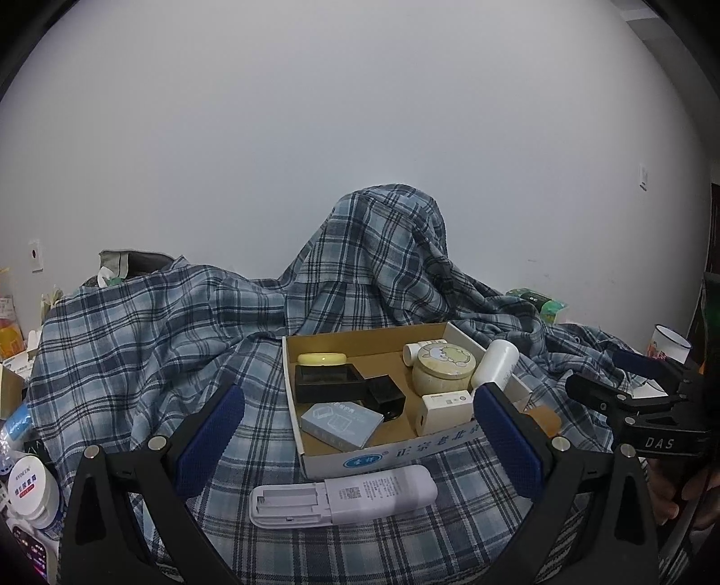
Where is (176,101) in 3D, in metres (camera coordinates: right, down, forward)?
(-0.356, -0.392, 0.339)

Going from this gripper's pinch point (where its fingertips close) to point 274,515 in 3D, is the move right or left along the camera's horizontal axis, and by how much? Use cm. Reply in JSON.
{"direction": "left", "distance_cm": 5.9}

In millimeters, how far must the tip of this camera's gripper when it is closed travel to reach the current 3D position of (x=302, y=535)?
136

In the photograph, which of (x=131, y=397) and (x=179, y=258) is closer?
(x=131, y=397)

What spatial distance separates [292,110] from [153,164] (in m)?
0.293

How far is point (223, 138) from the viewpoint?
396 mm

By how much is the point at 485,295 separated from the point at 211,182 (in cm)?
52.9

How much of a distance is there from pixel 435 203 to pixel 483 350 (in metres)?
0.234

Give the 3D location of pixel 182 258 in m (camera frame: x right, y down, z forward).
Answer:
(-0.310, -0.080, 0.410)

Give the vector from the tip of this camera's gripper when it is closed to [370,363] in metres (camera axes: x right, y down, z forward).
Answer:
(0.013, 0.043, 0.223)

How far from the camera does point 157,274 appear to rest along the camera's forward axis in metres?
0.323

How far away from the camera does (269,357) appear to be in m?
0.322

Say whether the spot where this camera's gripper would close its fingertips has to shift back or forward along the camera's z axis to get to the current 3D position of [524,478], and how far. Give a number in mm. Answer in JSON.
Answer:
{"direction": "back", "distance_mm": 72}

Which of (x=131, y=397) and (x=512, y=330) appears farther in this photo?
(x=512, y=330)

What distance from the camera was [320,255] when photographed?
0.351 meters

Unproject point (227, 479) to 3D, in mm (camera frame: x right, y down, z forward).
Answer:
(-109, 145, 174)

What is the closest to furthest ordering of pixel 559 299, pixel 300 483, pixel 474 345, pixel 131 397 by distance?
pixel 300 483
pixel 131 397
pixel 474 345
pixel 559 299

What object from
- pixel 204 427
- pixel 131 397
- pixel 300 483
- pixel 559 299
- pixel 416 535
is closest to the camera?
pixel 204 427

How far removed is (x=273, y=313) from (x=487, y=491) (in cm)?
34.3

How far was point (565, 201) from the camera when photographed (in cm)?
56.1

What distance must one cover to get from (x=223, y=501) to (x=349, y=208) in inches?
13.78

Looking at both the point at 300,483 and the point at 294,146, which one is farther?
the point at 294,146

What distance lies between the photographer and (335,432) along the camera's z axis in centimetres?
22.0

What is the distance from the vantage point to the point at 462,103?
439mm

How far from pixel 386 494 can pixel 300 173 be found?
485 millimetres

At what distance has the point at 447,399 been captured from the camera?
230 millimetres

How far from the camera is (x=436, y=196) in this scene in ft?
1.672
